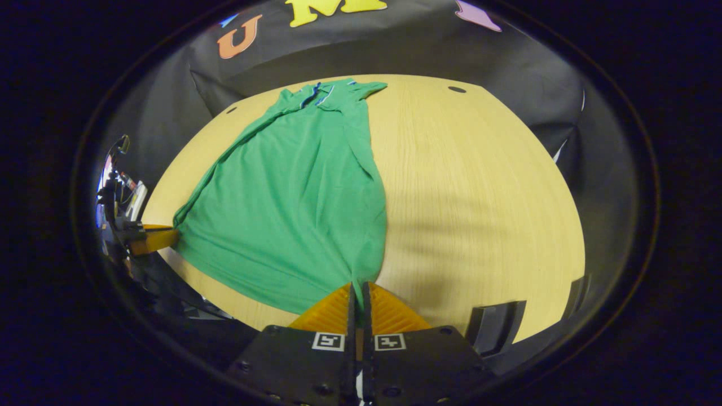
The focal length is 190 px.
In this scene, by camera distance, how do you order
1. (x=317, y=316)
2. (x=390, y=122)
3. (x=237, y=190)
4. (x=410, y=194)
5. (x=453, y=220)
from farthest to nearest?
(x=390, y=122), (x=237, y=190), (x=410, y=194), (x=453, y=220), (x=317, y=316)

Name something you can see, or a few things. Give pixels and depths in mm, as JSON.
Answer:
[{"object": "table", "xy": [479, 197], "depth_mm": 172}]

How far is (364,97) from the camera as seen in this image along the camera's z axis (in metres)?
0.33

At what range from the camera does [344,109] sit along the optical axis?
0.979ft

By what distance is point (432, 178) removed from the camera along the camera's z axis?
0.19 metres

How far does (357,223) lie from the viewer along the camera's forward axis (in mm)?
175

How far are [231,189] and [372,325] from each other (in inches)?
10.82

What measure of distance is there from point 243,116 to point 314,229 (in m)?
0.54

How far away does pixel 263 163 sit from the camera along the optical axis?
24.3cm

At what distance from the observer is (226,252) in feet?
0.56

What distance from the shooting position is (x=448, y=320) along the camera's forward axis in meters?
0.11

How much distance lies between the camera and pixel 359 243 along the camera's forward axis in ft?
0.54

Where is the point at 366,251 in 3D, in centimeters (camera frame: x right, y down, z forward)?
(0.4, 4.4, 15.7)

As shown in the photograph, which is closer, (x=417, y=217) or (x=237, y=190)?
(x=417, y=217)

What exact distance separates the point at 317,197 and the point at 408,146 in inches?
5.61

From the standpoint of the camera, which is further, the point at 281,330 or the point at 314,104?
the point at 314,104

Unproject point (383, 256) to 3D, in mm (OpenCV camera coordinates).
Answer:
(19, 49, 154)

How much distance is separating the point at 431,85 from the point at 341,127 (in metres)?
0.36
